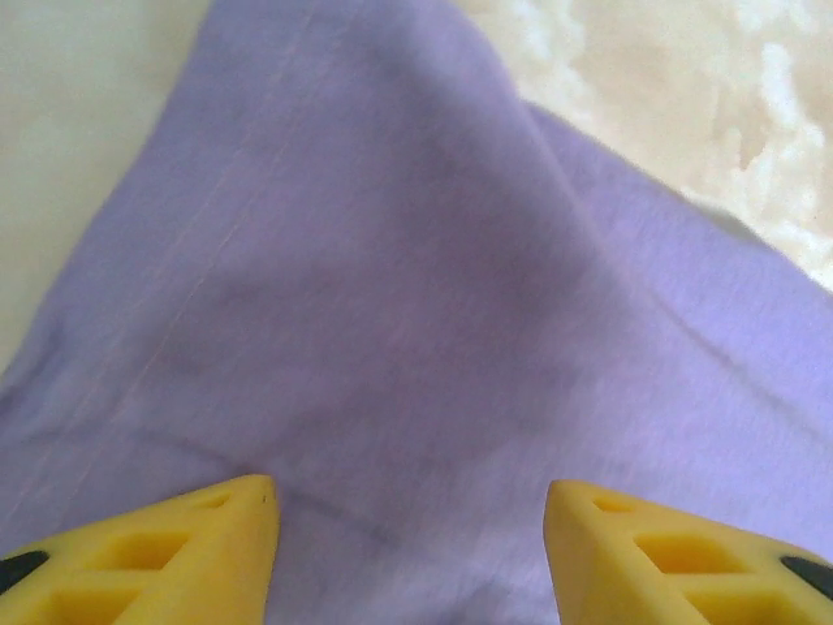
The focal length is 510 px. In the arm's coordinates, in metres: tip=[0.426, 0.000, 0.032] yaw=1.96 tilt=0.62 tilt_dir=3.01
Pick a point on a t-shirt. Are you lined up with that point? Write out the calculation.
T-shirt: pixel (417, 288)
Where the gripper would land if lowered straight down: (385, 482)
Gap right in the image ≈ 0.006 m
Gap up in the image ≈ 0.042 m
Image right, in the arm's axes = (cos(yaw), sin(yaw)) = (cos(1.96), sin(1.96)) = (-0.379, 0.925)
Image up, in the arm's axes = (-sin(yaw), cos(yaw)) = (-0.925, -0.379)
Move = gap right × image right + gap up × image up = 0.006 × (-0.379, 0.925) + 0.042 × (-0.925, -0.379) = (-0.041, -0.010) m
Goal = tip + move = (0.426, 0.000) + (-0.041, -0.010) = (0.385, -0.010) m
Distance to move = √((-0.041)² + (-0.010)²) = 0.042 m
Lined up (within 0.02 m)? 0.042 ≥ 0.02, so no
